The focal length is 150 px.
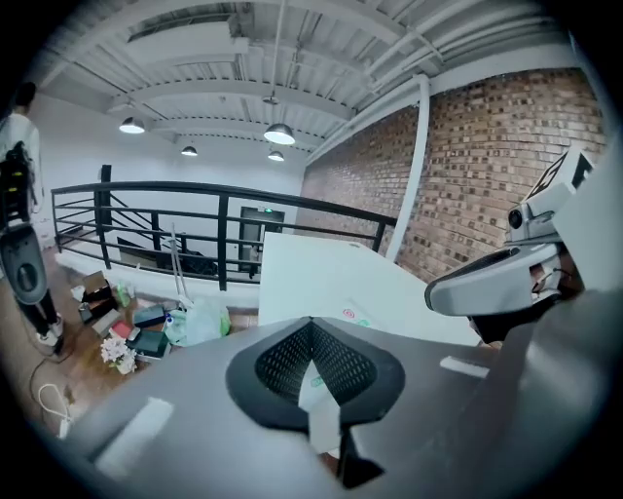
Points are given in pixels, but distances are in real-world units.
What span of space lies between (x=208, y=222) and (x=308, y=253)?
19.896 ft

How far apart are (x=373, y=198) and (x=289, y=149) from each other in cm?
525.9

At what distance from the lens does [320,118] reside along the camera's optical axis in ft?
9.732

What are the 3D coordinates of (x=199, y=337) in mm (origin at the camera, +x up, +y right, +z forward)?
(-534, -671, 656)

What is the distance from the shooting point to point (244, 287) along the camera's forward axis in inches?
52.22

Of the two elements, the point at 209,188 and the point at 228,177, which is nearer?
the point at 209,188

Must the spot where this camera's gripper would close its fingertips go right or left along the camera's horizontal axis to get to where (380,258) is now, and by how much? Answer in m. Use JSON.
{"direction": "right", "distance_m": 0.332}

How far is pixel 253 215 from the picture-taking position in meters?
6.340

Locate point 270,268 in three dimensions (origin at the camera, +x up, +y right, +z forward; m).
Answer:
(-0.060, -0.121, 0.401)

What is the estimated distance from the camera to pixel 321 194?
12.355ft

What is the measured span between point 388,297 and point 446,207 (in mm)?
1109

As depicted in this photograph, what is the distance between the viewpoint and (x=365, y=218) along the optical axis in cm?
131.0

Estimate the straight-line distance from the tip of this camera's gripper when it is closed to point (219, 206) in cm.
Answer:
113.3

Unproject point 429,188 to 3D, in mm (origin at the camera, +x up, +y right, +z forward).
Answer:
(519, 1033, 1057)

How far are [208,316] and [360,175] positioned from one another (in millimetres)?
2486

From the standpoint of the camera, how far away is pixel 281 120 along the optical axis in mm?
3256

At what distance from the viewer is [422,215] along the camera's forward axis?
1.130 metres

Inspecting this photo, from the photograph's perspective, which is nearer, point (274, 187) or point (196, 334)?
point (196, 334)

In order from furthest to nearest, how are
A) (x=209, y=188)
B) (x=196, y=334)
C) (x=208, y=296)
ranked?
1. (x=208, y=296)
2. (x=209, y=188)
3. (x=196, y=334)

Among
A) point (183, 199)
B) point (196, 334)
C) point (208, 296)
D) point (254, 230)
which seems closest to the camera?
point (196, 334)

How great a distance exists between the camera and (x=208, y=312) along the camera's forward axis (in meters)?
0.784

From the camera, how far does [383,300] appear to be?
14.06 inches

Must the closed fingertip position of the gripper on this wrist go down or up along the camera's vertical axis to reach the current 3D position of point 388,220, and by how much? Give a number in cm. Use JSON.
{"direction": "up", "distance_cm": 31.6}

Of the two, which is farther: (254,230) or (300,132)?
(254,230)

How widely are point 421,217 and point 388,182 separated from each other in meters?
0.652

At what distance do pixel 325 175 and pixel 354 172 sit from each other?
1523 mm

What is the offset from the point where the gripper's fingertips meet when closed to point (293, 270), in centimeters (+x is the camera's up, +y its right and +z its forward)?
(-1.5, -6.6, 31.2)
